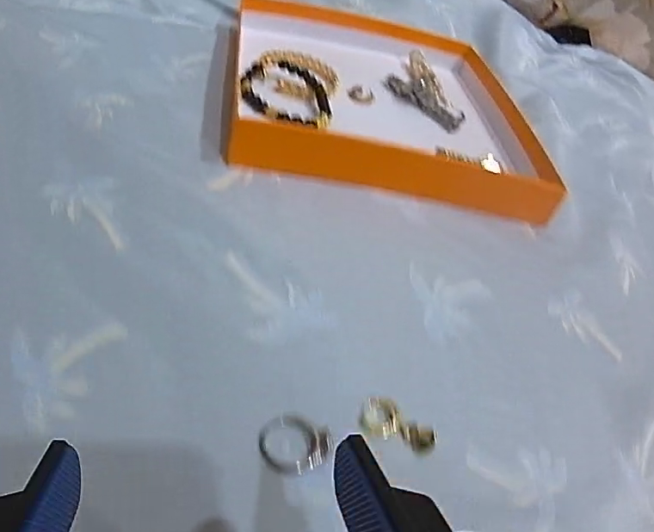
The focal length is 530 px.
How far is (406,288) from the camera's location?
0.245m

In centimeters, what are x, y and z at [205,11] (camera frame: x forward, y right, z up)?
(41.2, -9.4, 22.1)

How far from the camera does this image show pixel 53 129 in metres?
0.259

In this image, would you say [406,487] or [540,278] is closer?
[406,487]

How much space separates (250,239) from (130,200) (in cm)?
6.0

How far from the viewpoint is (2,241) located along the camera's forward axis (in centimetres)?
19.7

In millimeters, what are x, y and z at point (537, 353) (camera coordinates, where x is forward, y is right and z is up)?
(242, 104, -40)

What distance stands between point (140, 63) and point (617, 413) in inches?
14.12

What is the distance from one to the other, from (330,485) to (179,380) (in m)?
0.065

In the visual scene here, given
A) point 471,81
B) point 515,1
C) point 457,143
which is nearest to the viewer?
point 457,143

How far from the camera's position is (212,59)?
14.15 inches

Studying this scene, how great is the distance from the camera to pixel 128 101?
295 mm

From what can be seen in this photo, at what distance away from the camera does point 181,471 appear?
0.155 metres

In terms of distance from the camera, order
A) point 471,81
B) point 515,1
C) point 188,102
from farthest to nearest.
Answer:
point 515,1, point 471,81, point 188,102

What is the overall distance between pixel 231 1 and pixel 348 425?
39.0 cm

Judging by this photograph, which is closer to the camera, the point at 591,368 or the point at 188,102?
the point at 591,368

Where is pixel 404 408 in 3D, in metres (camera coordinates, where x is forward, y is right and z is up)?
(0.198, 0.031, -0.054)

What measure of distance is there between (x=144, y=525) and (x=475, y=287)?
0.190 m

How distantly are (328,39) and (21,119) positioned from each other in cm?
26.4

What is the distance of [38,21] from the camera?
335 mm

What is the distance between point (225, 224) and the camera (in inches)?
9.50

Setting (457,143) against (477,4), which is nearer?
(457,143)

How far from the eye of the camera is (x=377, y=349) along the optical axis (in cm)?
21.5
